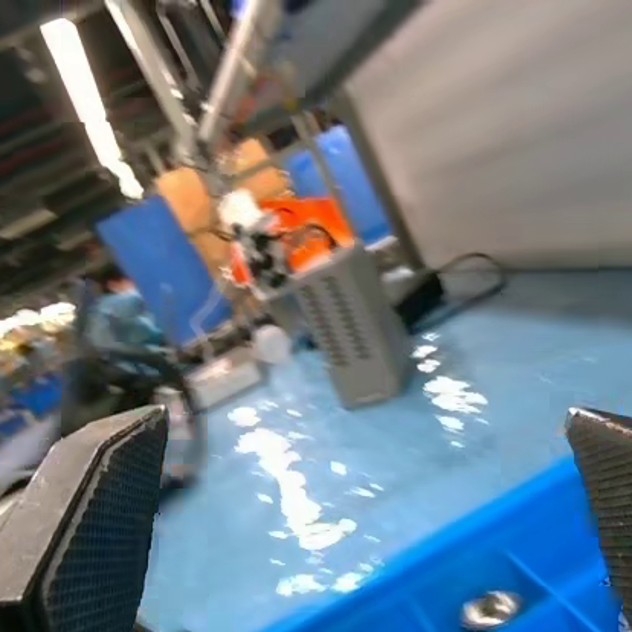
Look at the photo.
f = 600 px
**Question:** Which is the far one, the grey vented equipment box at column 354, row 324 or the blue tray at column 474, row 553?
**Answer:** The grey vented equipment box

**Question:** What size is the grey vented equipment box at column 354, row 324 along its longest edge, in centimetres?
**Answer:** About 17.4 centimetres

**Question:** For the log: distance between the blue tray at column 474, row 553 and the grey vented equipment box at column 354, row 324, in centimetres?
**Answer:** About 40.5 centimetres

